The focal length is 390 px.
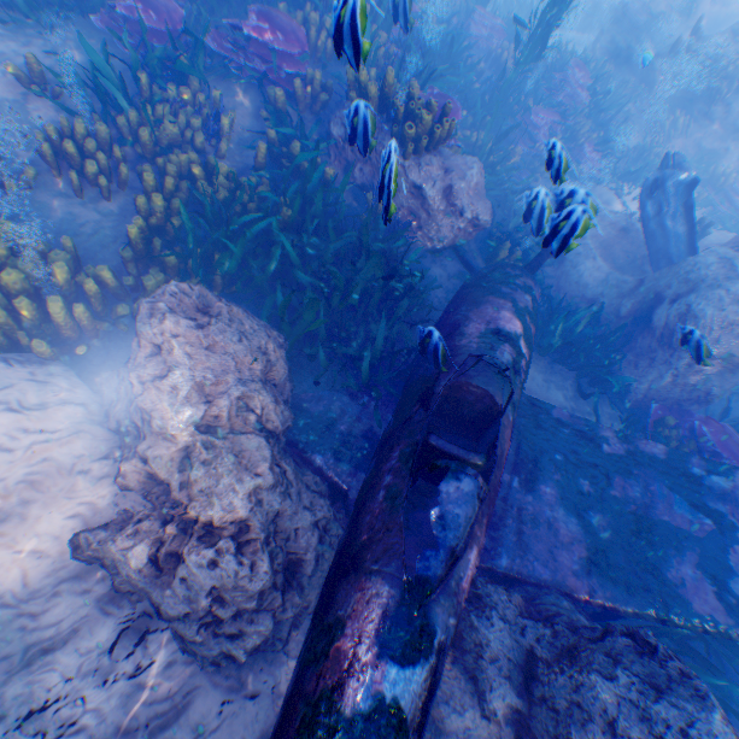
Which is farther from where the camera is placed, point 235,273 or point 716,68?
point 716,68

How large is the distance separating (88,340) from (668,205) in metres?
10.7

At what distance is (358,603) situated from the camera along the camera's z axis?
251cm

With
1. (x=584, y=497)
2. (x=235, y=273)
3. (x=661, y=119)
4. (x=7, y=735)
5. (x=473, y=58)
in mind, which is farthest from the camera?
(x=661, y=119)

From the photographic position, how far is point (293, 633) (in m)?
3.62

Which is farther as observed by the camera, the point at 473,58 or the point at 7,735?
the point at 473,58

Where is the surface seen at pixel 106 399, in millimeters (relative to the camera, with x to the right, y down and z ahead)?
(-2518, 291, 3713)

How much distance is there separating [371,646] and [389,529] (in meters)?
0.75

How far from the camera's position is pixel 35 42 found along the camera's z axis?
19.8 feet

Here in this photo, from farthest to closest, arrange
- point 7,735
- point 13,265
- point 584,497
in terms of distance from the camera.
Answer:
1. point 584,497
2. point 13,265
3. point 7,735

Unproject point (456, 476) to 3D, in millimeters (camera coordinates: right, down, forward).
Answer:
(641, 794, 2841)

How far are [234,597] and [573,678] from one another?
2588 millimetres

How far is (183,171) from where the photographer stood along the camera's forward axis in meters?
5.54

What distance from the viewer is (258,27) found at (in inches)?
242

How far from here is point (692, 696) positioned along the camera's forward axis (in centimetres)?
261

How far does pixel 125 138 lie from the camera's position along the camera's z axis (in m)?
5.61

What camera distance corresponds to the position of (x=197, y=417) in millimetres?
3063

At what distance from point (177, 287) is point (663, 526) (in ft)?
19.7

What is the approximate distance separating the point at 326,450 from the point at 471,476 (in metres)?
2.11

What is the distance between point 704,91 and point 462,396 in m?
15.7

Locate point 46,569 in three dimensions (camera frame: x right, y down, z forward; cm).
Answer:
(-242, 150, 290)

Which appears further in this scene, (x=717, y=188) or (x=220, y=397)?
(x=717, y=188)

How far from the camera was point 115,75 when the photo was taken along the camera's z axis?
211 inches
